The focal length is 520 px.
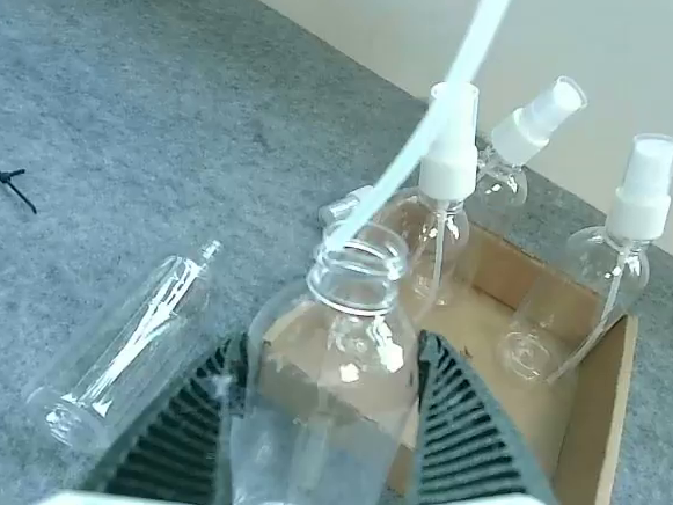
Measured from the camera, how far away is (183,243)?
299 millimetres

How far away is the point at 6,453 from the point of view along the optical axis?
0.664 feet

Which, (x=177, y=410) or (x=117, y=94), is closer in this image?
(x=177, y=410)

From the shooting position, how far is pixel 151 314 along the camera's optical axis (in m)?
0.26

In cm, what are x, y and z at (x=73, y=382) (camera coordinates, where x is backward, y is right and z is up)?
(-22.8, -11.3, -5.6)

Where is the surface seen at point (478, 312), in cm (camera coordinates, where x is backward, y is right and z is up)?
(-31.9, 8.7, -3.7)

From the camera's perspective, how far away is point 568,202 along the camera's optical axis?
44.0cm

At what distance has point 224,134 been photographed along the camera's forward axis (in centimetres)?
38.3

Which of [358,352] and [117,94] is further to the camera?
[117,94]

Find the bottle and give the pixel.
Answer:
(349,288)

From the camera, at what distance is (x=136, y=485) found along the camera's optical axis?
77 millimetres

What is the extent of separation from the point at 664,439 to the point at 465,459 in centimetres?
26.8

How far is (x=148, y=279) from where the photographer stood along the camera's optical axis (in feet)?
0.91

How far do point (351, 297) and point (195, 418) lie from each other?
36 millimetres

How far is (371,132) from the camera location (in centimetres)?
43.8

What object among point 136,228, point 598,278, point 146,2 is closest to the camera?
point 598,278
